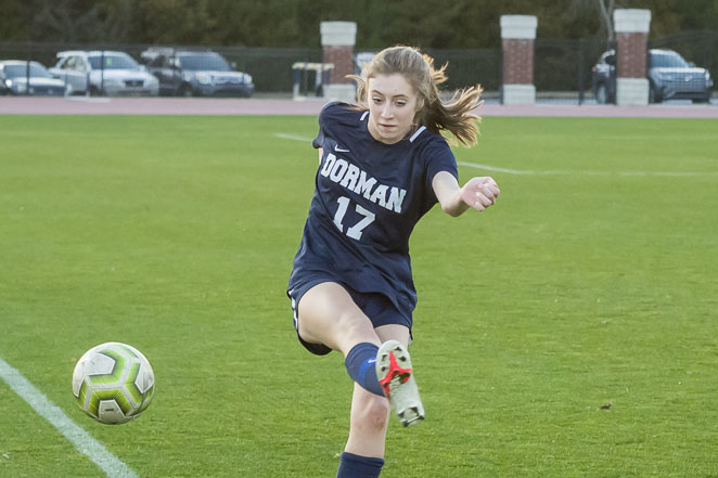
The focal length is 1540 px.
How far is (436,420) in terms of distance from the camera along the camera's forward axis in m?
7.53

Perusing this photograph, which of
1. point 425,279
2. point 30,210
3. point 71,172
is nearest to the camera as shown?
point 425,279

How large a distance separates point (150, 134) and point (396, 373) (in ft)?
91.8

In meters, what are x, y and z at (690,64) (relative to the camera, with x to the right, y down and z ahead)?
(11.73, -6.17, 55.27)

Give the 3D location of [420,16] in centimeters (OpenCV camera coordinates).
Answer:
(286, -1042, 7279)

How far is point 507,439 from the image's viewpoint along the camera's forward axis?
23.4ft

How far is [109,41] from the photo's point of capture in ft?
219

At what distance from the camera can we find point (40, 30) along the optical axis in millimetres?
67871

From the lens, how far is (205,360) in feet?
29.1

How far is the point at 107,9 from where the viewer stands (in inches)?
2609

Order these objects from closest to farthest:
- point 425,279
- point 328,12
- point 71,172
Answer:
point 425,279 → point 71,172 → point 328,12

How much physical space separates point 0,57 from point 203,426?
55.8 m

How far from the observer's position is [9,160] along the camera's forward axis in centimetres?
2400

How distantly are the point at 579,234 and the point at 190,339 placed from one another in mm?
6620

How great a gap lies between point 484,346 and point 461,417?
1893mm

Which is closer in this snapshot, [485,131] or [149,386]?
[149,386]

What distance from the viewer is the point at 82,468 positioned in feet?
21.2

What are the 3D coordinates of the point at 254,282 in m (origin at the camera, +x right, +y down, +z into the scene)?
(-0.81, 0.34, 11.94)

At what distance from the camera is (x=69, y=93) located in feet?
180

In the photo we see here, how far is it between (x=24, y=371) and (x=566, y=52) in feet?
191

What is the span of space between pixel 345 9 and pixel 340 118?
65.2m

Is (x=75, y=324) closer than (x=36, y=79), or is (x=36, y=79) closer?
(x=75, y=324)

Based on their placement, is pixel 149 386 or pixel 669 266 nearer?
pixel 149 386
